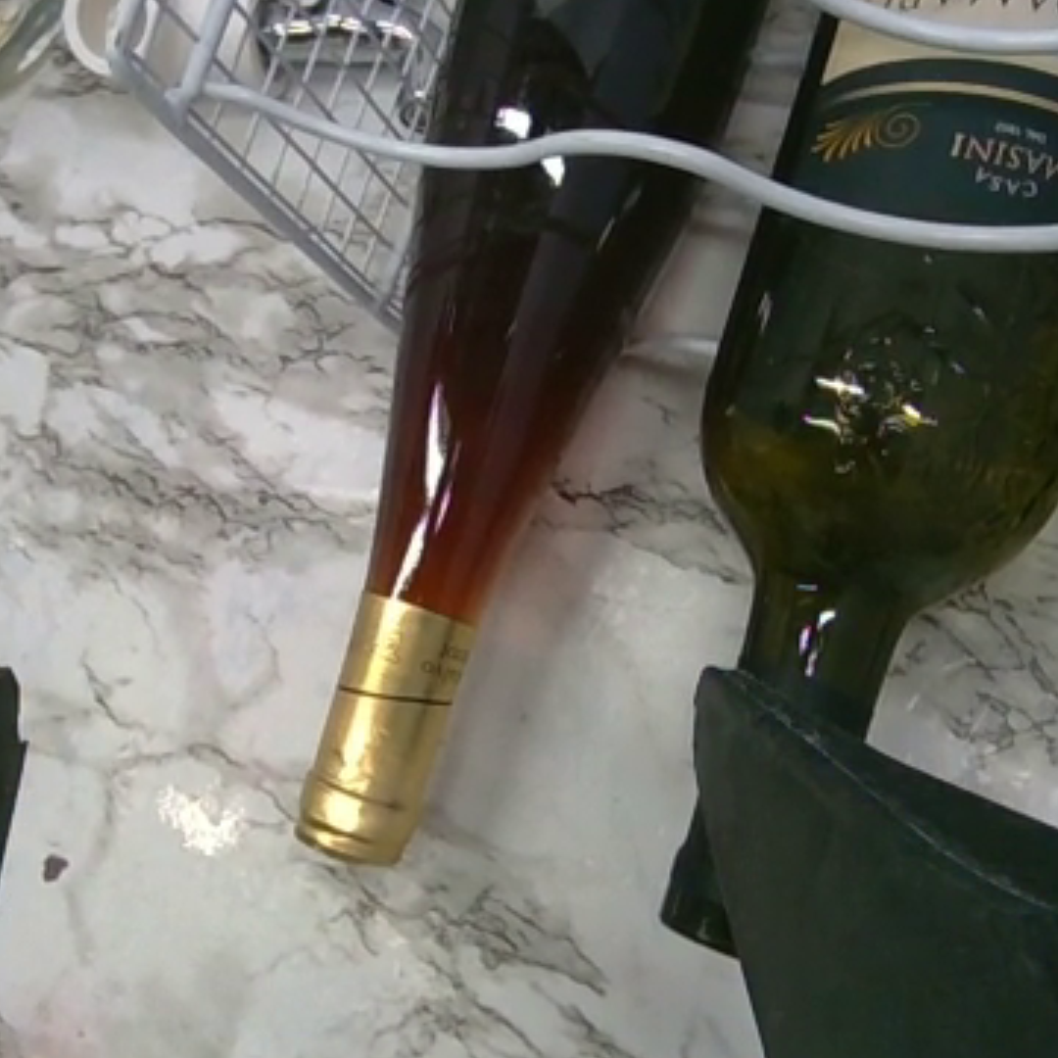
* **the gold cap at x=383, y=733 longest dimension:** 6 centimetres
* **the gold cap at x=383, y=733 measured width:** 3 centimetres
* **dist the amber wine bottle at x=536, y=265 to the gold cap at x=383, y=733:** 11 centimetres
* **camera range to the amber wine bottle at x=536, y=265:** 26 centimetres
